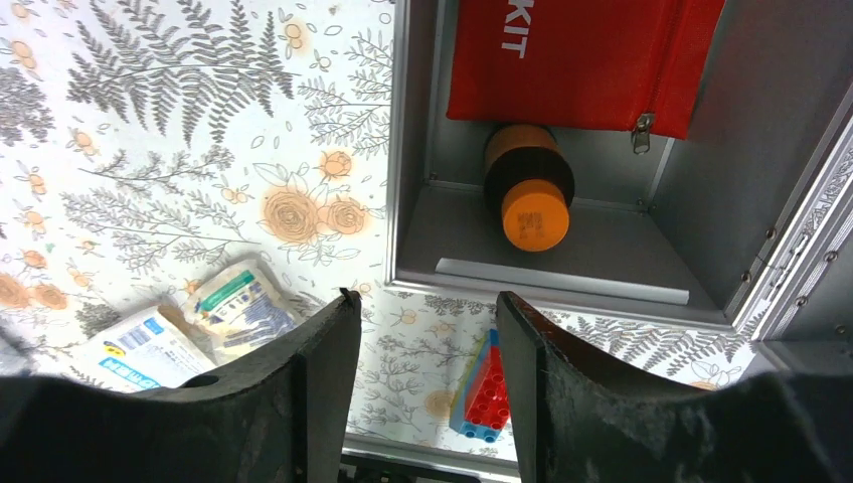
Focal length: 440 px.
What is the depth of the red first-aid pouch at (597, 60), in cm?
23.6
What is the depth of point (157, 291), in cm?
36.8
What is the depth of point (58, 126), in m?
0.30
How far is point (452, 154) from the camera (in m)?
0.28
